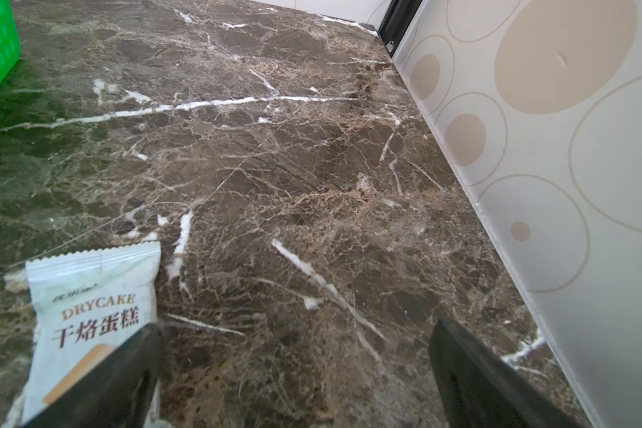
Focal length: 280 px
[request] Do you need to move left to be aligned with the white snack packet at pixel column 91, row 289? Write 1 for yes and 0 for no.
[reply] 1
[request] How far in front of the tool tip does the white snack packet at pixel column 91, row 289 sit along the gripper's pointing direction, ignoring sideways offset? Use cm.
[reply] 3.0 centimeters.
